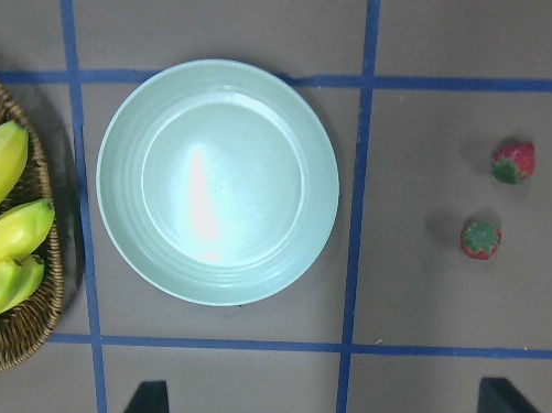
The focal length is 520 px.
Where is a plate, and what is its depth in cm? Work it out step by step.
Location: (216, 178)
Edge pixels: (217, 60), (217, 304)
Apparent size = 304 - 60 = 244 px
True size ≈ 19.9 cm
Depth = focal length · true size / apparent size = 520 · 19.9 / 244 = 42.4 cm
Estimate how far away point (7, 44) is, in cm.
41.1
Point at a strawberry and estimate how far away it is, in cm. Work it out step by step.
Location: (515, 159)
Edge pixels: (493, 162), (534, 162)
Apparent size = 534 - 493 = 41 px
True size ≈ 3.1 cm
Depth = focal length · true size / apparent size = 520 · 3.1 / 41 = 39.3 cm
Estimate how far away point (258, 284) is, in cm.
44.7
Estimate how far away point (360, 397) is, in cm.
50.2
